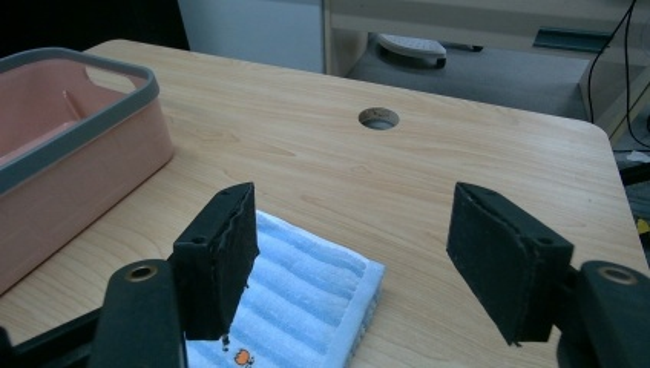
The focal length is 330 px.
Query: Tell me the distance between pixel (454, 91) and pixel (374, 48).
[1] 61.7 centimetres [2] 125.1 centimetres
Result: 1
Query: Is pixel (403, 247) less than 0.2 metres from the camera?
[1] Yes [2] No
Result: 2
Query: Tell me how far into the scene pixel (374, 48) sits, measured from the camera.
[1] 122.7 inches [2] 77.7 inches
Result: 2
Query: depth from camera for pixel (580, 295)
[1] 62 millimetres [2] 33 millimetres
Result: 1
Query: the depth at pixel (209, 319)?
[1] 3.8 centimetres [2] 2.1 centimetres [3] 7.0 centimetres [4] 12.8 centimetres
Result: 3
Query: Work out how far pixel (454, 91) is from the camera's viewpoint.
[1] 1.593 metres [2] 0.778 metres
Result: 1
